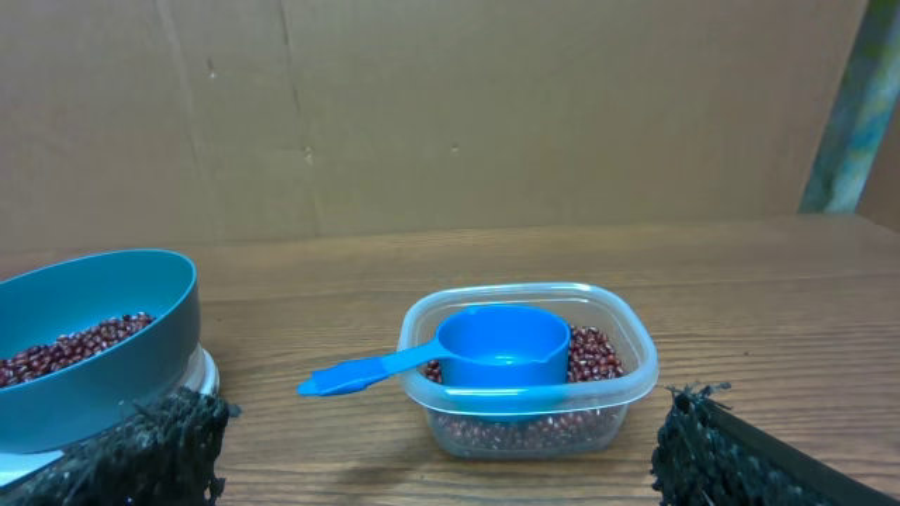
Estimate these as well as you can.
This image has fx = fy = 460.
* **the bowl located at (x=92, y=288) horizontal side vs hand:** left
* **the small blue scoop left-right relation to gripper:** right
* **measured depth of the bowl located at (x=92, y=288) (centimetres):** 36.7
* **forward gap from the jaw tips along the gripper's axis to the small blue scoop (centimetres):** 20.8
